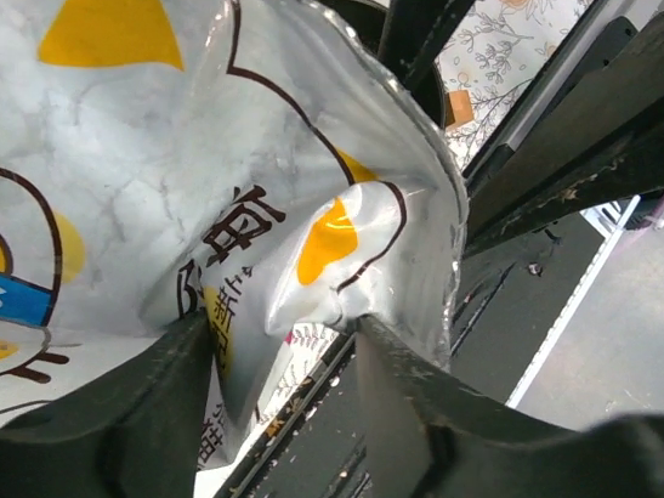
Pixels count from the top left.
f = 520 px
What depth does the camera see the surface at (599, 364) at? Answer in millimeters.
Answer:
430 mm.
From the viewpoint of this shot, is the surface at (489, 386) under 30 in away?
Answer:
Yes.
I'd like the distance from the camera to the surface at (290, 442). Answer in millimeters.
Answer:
329 mm.
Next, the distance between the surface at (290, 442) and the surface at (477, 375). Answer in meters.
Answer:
0.146 m.
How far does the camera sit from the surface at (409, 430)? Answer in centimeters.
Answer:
8.5 cm.
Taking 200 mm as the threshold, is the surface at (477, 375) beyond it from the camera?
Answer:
Yes.
